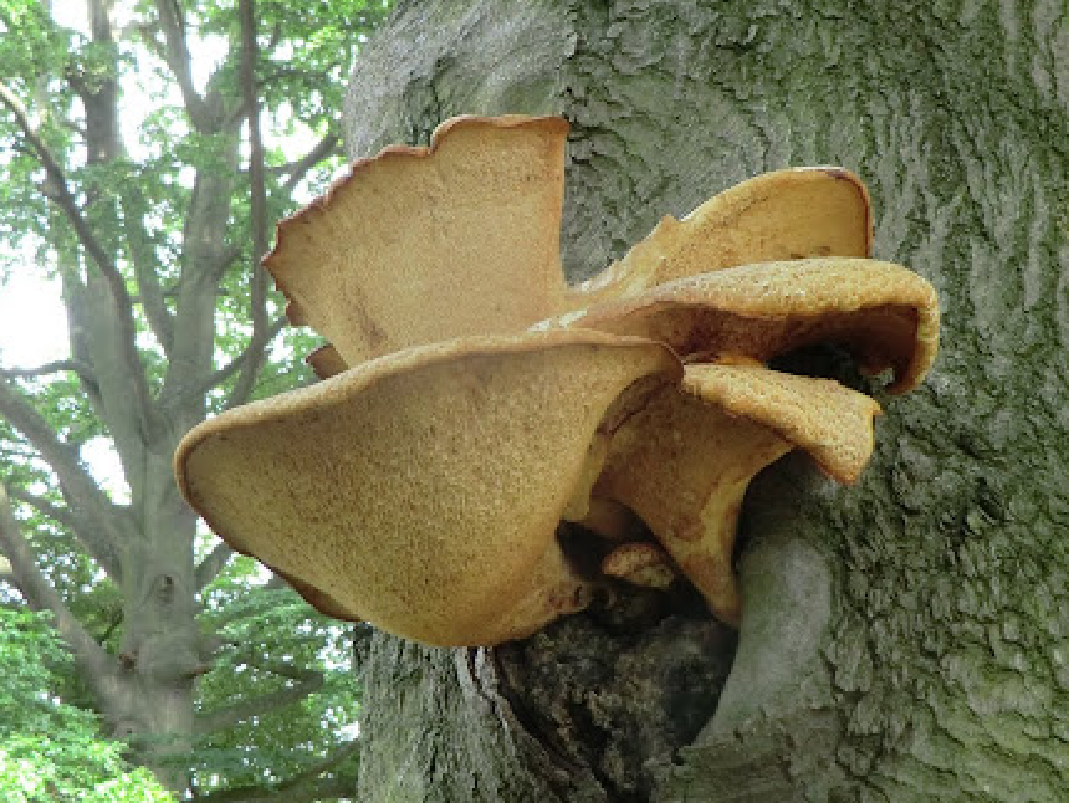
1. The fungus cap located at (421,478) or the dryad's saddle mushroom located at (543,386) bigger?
the dryad's saddle mushroom
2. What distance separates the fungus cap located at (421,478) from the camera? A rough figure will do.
1.4 metres
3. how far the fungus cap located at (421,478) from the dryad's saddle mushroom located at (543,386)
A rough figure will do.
0.1 metres
